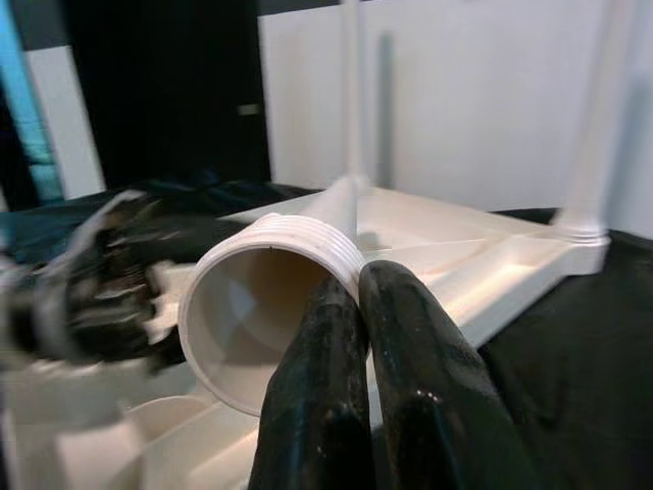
[INFO] the spot at (x=278, y=33) depth value: 32.4 in
[INFO] the spot at (x=592, y=84) depth estimate: 15.2 in
[INFO] estimated depth of the spot at (x=352, y=134): 24.6 in
[INFO] the spot at (x=305, y=323) range from camera: 3.0 in
[INFO] more distant: the spot at (x=281, y=165) or the spot at (x=355, y=87): the spot at (x=281, y=165)
[INFO] the spot at (x=141, y=409) depth estimate: 9.3 in
[INFO] the spot at (x=355, y=87) ↔ the spot at (x=592, y=84) distance: 12.2 in
